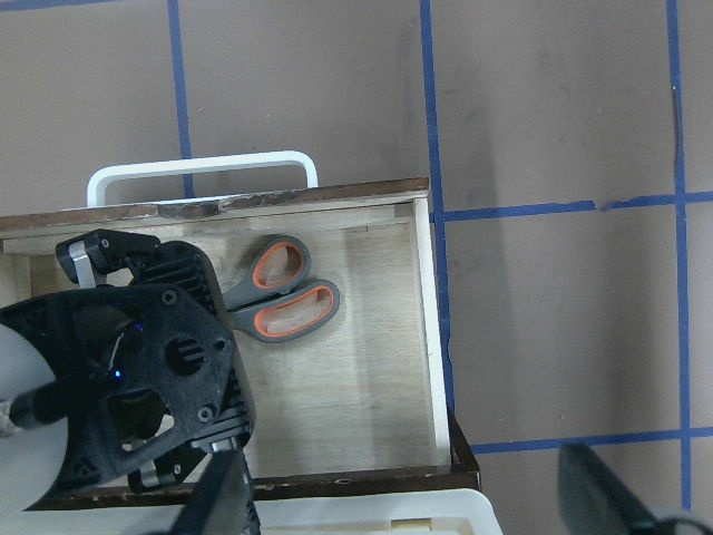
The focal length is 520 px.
(1) Checking: how far is the point at (226, 441) from my camera right now?
Solution: 199mm
(2) Is the point at (623, 276) in excess of 230mm from the lens? Return a boolean.
Solution: true
(3) Of the point at (391, 361) and the point at (472, 509), which is a longer way from the camera?
Solution: the point at (391, 361)
(4) Ranking the point at (406, 389) and the point at (49, 459) by distance from the camera, which comes out farther?
Solution: the point at (406, 389)
(5) How far away does the point at (550, 163) sit from the point where this was shot?
Solution: 499mm
(6) Estimate the true distance between the point at (391, 361) and the point at (623, 276).
Solution: 267mm
(7) The point at (226, 441) from the point at (406, 389), distance?
Solution: 216mm
